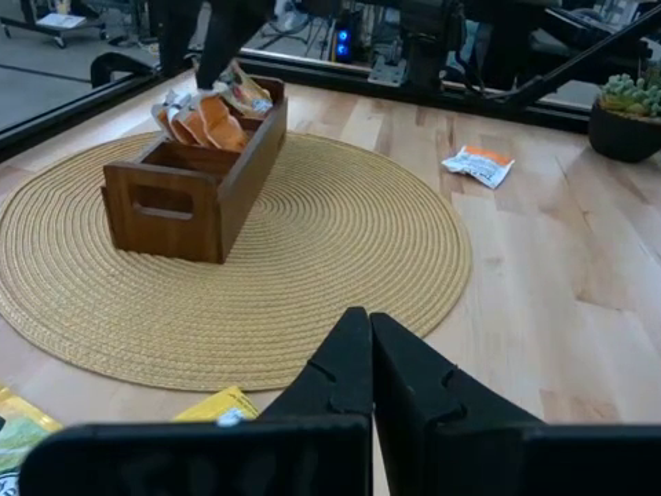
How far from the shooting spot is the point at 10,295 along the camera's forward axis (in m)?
0.269

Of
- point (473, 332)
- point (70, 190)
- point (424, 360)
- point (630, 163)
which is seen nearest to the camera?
point (424, 360)

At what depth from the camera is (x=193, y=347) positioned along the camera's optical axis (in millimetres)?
254

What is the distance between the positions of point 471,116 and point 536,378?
46.7cm

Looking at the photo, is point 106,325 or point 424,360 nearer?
point 424,360

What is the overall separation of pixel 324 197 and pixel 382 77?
0.366 meters

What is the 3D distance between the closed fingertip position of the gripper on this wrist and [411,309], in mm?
197

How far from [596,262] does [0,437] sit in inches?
16.52

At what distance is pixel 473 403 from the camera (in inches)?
2.48

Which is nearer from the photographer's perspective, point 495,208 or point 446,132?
point 495,208

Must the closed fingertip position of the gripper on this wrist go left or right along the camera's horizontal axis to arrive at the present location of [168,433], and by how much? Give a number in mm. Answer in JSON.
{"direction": "left", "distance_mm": 24}

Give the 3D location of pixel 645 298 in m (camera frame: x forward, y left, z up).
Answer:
(0.340, -0.243, -0.039)

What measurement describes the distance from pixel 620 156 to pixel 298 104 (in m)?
0.428

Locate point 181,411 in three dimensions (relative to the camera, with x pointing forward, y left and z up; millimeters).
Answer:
(221, 75, -81)

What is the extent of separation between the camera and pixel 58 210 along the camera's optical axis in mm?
346

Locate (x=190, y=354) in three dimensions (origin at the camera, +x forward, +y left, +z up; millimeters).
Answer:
(250, 79, -60)

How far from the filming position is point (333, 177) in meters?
0.440

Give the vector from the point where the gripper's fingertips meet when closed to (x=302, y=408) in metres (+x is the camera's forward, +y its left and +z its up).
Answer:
(-0.048, 0.015, -0.002)

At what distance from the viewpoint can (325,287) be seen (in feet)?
1.012

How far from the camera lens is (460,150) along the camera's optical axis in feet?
1.749

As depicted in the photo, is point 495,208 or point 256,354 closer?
point 256,354

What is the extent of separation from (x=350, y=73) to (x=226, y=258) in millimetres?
484

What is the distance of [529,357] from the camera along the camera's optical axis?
27.9cm

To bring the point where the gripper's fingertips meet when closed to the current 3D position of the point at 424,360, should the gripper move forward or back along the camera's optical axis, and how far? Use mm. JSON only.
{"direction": "back", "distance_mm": 32}

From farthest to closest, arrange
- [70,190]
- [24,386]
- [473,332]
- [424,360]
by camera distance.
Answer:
[70,190]
[473,332]
[24,386]
[424,360]

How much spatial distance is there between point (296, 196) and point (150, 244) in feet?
0.454

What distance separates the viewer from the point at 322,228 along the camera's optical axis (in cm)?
36.7
